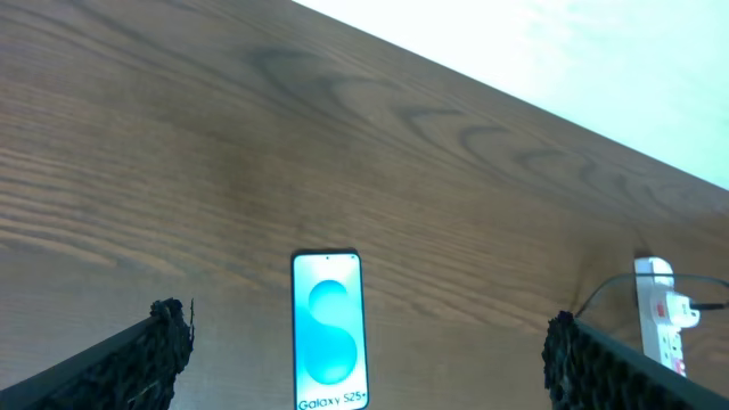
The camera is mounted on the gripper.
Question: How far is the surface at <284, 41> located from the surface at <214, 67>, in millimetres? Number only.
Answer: 90

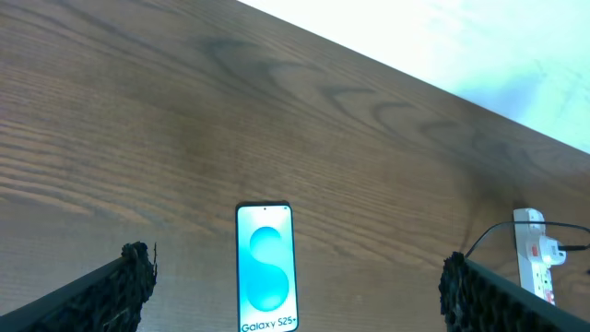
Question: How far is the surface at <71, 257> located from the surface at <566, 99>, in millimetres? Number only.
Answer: 841

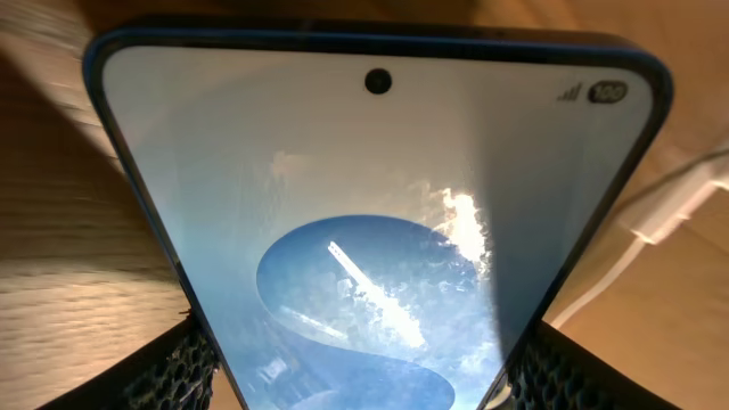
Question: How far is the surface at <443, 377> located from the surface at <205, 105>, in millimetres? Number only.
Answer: 82

